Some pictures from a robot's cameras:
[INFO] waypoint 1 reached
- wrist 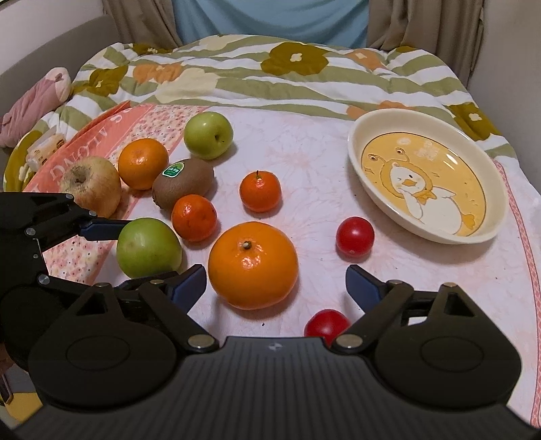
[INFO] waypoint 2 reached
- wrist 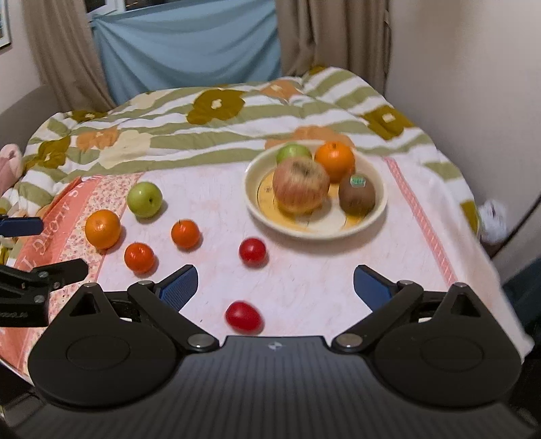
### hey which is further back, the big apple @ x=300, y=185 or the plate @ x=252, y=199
plate

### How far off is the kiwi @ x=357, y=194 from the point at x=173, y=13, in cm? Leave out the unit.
155.1

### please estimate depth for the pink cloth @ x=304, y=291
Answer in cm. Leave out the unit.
26.5

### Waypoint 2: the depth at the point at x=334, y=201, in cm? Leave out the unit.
35.1

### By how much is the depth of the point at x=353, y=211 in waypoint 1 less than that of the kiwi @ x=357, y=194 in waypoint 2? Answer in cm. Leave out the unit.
7.9

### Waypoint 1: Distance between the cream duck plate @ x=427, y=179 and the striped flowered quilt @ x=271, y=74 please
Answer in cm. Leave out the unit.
74.5

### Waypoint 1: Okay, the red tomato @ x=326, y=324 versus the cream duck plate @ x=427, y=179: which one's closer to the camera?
red tomato

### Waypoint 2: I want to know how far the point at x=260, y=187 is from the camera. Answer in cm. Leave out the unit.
37.6

